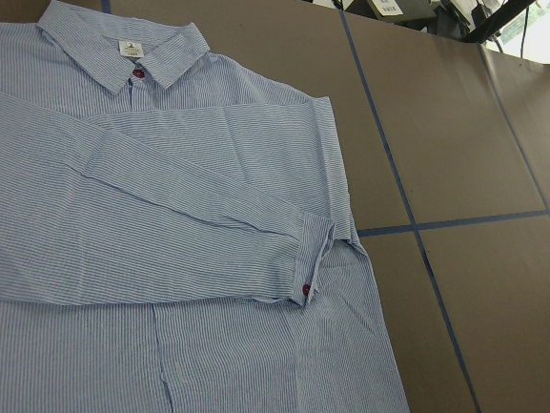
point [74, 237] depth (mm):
401
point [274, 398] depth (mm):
440
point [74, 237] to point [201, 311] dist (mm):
136
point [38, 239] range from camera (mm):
385
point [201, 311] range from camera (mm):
437
